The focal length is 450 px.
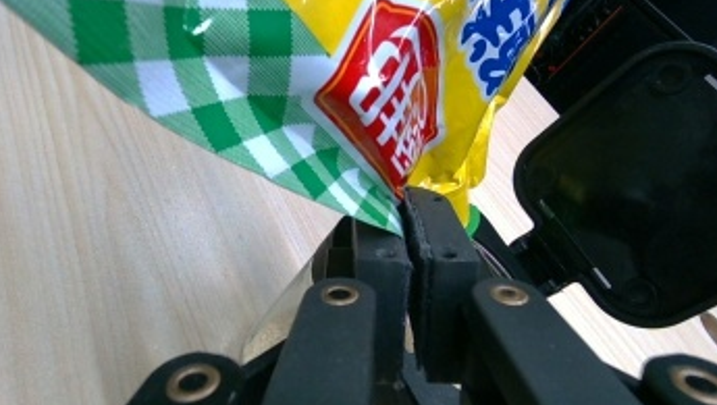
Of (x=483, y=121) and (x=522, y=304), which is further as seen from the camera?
(x=483, y=121)

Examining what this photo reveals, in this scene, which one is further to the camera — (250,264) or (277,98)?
(250,264)

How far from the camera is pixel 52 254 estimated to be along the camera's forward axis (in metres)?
0.164

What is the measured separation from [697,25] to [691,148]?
176.3 centimetres

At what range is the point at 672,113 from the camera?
0.454 ft

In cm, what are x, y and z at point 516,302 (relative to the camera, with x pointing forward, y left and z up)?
(7.2, -2.5, -1.6)

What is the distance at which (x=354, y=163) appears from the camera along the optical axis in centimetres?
8.9

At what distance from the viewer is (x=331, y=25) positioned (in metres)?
0.072

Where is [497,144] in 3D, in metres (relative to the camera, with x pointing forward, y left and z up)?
(0.422, -0.130, 0.055)

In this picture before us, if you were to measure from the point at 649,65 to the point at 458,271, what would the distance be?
0.366ft

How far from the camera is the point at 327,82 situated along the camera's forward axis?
0.075m

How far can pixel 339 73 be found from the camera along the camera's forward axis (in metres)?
0.075

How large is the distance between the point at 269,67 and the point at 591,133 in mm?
126

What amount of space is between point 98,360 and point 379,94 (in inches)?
5.32

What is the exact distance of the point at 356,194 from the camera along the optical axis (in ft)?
0.293

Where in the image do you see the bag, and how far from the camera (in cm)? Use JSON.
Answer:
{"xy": [333, 40], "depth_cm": 7.3}

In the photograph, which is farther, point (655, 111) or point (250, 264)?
point (250, 264)

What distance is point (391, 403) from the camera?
0.094m
